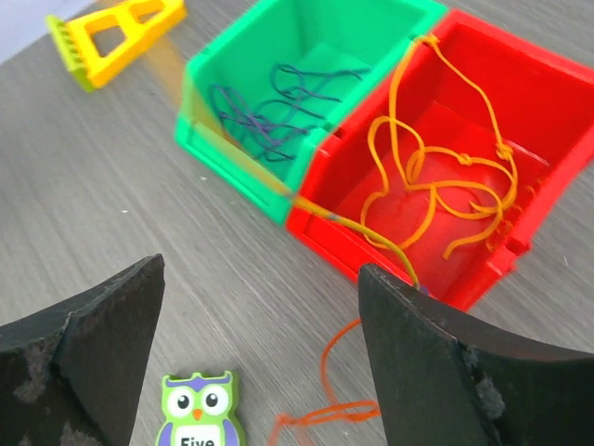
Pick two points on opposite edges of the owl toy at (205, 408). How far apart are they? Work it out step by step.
Real size ≈ 4.7 cm
Edge pixels: (162, 408), (235, 408)
Size in the image = 235 - 162 = 73 px
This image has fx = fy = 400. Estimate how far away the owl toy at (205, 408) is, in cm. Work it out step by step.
Depth = focal length × real size / size in the image = 400 × 4.7 / 73 = 25.8 cm
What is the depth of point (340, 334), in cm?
27.4
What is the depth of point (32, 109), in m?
0.412
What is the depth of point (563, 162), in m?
0.215
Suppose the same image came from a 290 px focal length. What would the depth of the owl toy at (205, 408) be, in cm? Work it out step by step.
Depth = focal length × real size / size in the image = 290 × 4.7 / 73 = 18.7 cm
